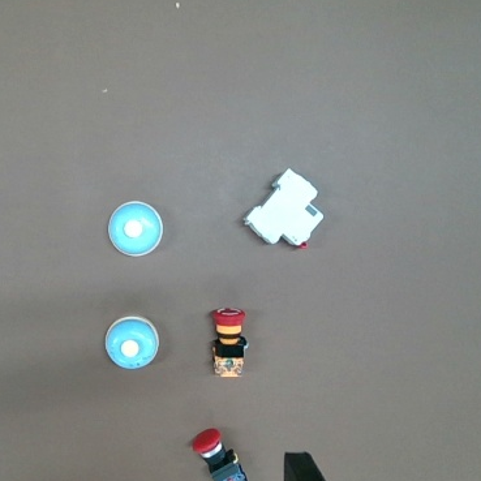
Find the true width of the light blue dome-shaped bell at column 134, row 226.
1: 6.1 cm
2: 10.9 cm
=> 1
